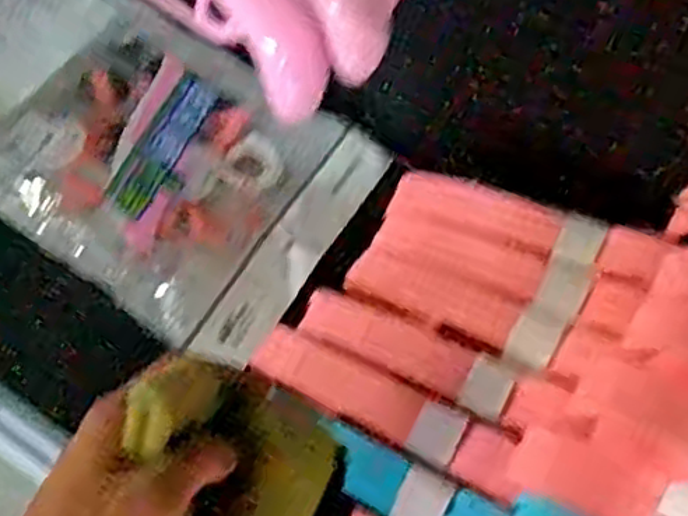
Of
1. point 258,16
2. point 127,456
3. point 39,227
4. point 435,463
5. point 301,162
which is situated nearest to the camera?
point 127,456

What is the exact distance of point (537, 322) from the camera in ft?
2.221

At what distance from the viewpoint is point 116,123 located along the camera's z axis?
74.7cm

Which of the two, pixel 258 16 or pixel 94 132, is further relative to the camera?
pixel 94 132

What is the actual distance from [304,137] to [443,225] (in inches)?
6.21

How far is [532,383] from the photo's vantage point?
650 mm

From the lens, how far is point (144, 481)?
0.326 metres

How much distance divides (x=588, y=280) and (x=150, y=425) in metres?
0.440

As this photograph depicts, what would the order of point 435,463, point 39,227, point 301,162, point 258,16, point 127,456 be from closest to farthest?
point 127,456 < point 258,16 < point 435,463 < point 39,227 < point 301,162

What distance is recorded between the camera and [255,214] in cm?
75.1

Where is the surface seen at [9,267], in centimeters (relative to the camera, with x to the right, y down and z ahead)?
(-27.6, 1.0, 66.0)

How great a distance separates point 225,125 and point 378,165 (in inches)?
5.87

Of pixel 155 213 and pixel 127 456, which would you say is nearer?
pixel 127 456

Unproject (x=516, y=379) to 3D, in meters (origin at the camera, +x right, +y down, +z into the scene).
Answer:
(0.118, 0.084, 0.653)

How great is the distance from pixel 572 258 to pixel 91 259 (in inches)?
14.95

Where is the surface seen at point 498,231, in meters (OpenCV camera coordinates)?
(0.119, -0.024, 0.715)

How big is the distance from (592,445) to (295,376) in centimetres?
20.2

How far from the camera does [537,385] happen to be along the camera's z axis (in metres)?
0.649

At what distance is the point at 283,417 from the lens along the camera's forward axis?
382mm

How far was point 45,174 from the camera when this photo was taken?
2.338 ft

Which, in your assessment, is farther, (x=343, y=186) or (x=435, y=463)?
(x=343, y=186)

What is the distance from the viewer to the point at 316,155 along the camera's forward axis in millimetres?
789

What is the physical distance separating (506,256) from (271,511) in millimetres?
384
